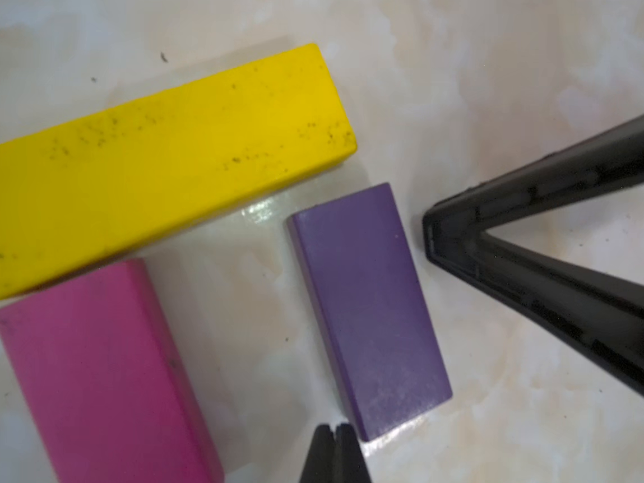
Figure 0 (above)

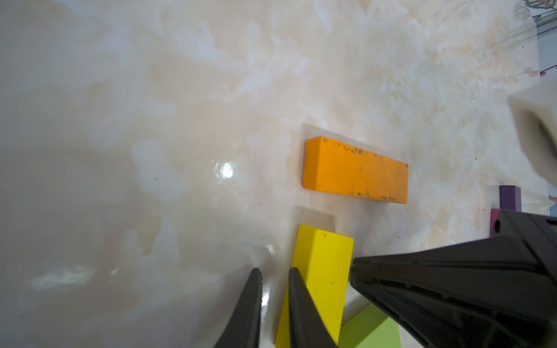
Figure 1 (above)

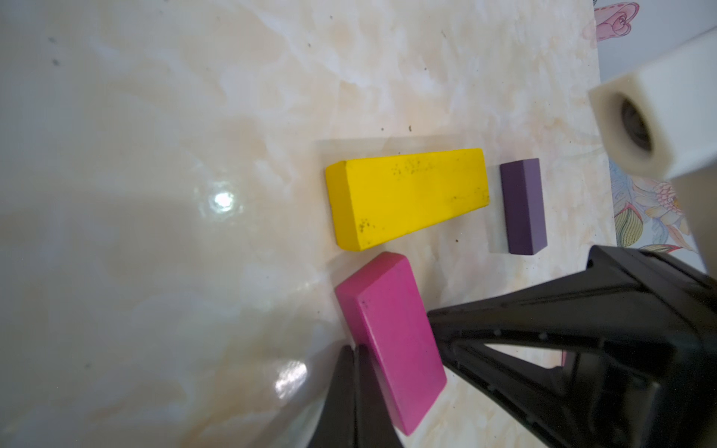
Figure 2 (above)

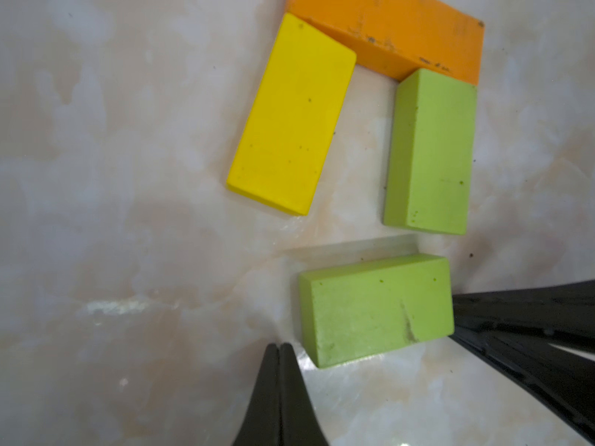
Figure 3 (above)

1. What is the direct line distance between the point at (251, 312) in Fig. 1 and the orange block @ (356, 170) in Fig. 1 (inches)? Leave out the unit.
3.4
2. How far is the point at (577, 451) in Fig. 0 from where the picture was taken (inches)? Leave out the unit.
5.1
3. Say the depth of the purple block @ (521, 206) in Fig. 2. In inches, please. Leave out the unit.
6.6
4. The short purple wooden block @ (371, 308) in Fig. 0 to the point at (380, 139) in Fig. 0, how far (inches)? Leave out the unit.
2.0
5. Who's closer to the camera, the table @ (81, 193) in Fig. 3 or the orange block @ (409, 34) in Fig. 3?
table
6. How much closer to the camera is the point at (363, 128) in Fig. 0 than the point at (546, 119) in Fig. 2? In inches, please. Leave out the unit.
4.5
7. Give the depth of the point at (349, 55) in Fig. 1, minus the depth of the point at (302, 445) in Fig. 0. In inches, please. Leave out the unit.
1.2
